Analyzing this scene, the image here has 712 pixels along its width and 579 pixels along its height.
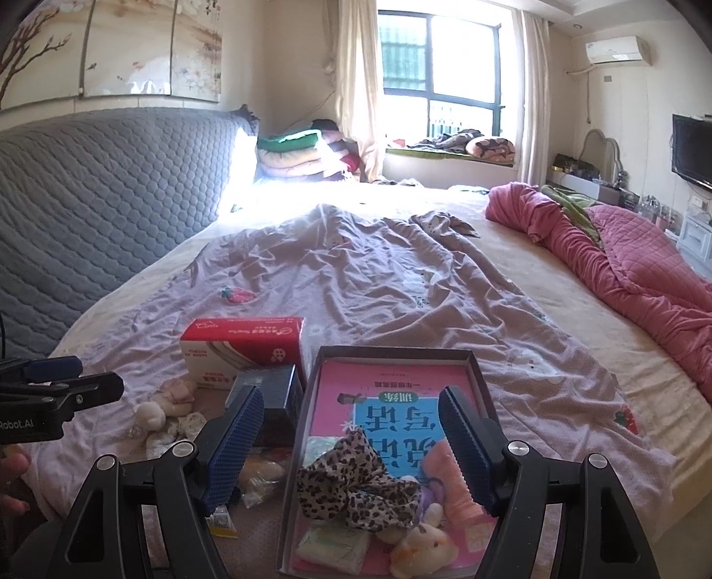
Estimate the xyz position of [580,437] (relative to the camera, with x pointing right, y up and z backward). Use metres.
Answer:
(0.295, -0.185, -0.264)

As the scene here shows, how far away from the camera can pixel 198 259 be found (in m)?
0.697

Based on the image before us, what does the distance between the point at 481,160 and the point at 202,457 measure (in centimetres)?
323.7

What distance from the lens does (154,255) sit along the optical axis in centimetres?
82.3

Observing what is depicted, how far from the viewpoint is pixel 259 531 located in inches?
8.00

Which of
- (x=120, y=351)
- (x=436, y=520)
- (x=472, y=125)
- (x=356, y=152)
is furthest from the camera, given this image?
(x=472, y=125)

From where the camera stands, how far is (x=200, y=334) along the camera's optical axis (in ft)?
1.192

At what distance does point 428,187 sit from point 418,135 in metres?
0.919

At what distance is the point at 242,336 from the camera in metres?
0.360

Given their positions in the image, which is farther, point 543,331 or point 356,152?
point 356,152

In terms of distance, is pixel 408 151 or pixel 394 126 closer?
pixel 408 151

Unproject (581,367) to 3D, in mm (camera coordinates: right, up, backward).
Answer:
(367, -117, -363)

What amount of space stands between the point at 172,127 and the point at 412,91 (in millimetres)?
3013

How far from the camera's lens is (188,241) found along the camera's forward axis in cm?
95.3

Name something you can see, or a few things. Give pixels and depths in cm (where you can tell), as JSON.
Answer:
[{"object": "folded peach-pink cloth", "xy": [447, 471], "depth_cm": 22.9}, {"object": "pink-covered book", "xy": [383, 390], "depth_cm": 37.1}, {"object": "small cream plush toy", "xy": [422, 548], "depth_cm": 16.4}, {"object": "leopard-print fabric scrunchie", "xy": [354, 480], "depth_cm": 20.4}, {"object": "pale green-white packet", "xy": [331, 542], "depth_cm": 17.5}, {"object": "grey quilted headboard", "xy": [96, 185]}]

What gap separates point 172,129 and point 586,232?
1.622 m

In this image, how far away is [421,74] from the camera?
2808mm

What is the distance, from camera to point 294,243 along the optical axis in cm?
76.4
